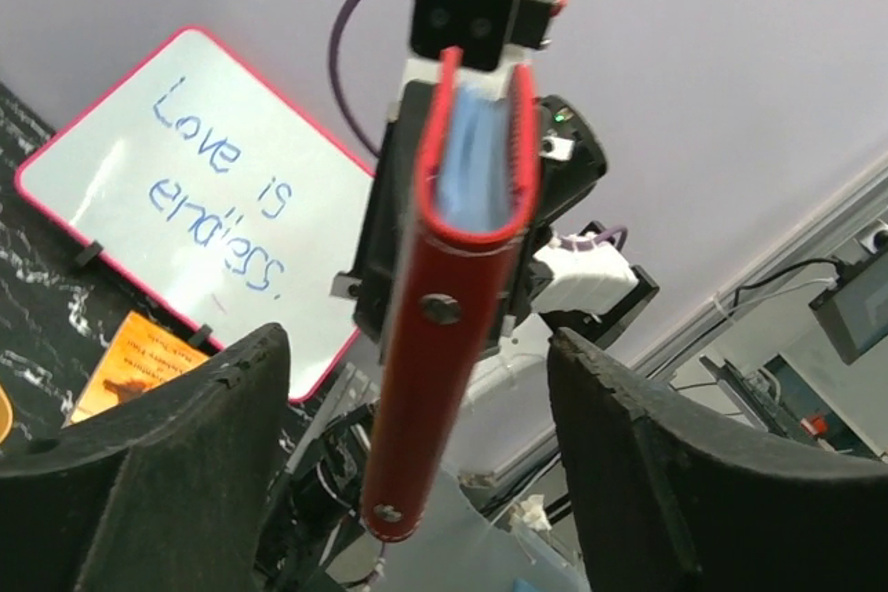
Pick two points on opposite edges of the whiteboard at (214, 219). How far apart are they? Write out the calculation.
Actual size ≈ 29.3 cm
Edges: (153, 295), (300, 114)
Apparent size = √((300 - 153)² + (295 - 114)²) = 233 px
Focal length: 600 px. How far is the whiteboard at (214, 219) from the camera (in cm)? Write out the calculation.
Depth = focal length · actual size / apparent size = 600 · 29.3 / 233 = 75.5 cm
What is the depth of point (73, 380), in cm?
55.9
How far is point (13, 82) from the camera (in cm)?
83.8
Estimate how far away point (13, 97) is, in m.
0.81
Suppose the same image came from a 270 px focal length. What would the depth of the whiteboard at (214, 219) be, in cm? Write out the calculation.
Depth = focal length · actual size / apparent size = 270 · 29.3 / 233 = 34.0 cm
